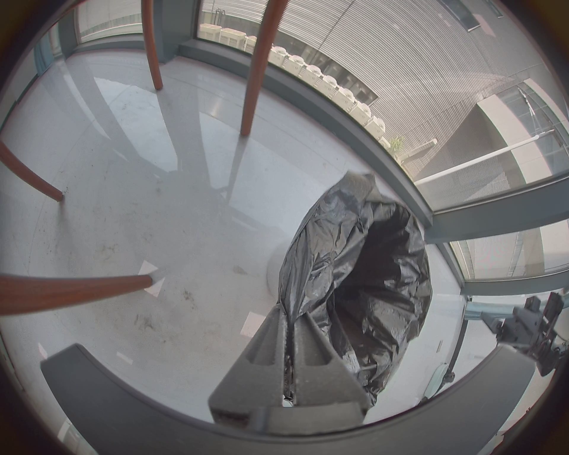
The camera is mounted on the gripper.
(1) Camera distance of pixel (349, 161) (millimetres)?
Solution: 498
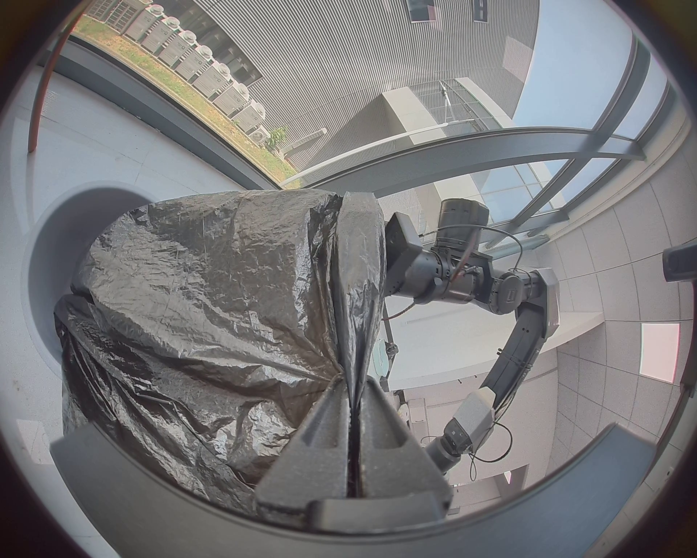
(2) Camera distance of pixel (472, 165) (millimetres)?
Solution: 641
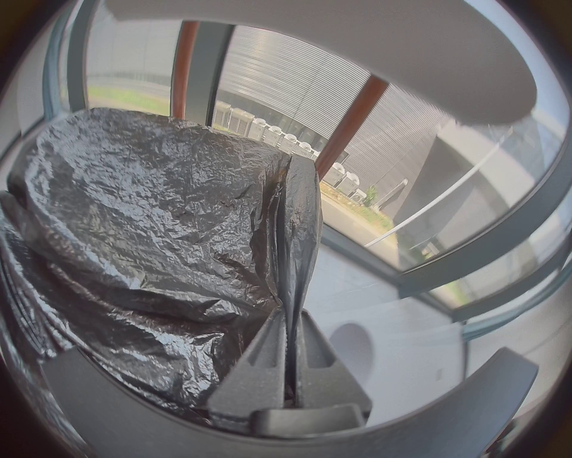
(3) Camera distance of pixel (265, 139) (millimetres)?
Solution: 545
